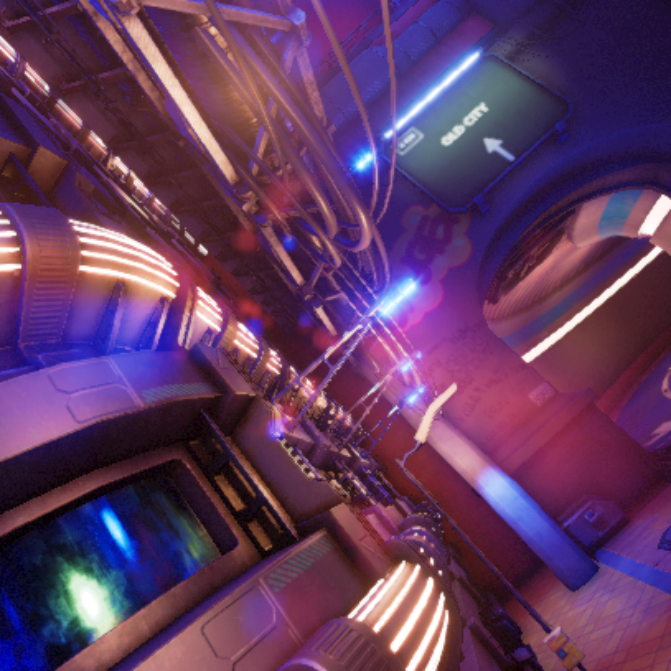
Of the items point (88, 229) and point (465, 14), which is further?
point (465, 14)

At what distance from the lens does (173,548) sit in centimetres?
455

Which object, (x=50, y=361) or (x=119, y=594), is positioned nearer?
(x=119, y=594)

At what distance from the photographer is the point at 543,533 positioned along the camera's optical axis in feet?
59.7

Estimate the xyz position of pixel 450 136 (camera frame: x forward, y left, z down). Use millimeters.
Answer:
(26391, -5538, -9845)

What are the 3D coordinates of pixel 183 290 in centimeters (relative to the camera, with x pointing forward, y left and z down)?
(660, 197, -58)

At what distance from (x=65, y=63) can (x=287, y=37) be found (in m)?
5.33

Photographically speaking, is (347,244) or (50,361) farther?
(347,244)

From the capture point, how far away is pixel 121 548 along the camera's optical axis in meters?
4.28

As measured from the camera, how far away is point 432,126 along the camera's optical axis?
26.7m

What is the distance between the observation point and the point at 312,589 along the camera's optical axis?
13.8 feet

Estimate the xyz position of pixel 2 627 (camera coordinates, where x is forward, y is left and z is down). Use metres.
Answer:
(3.61, 2.40, 2.09)

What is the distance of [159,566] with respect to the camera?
4.35m

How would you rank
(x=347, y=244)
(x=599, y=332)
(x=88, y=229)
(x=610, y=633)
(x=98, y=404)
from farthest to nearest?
(x=599, y=332) > (x=610, y=633) > (x=347, y=244) > (x=88, y=229) > (x=98, y=404)

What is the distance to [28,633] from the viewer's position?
11.9ft

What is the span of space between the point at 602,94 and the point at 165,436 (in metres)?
28.5

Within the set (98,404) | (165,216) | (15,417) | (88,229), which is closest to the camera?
(15,417)

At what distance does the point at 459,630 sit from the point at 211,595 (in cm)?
245

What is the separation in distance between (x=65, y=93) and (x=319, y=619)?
35.0 feet

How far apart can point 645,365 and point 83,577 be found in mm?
62886

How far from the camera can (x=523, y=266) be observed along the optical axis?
35691mm

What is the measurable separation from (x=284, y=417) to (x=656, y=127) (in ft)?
83.7

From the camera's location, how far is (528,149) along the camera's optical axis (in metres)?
25.5
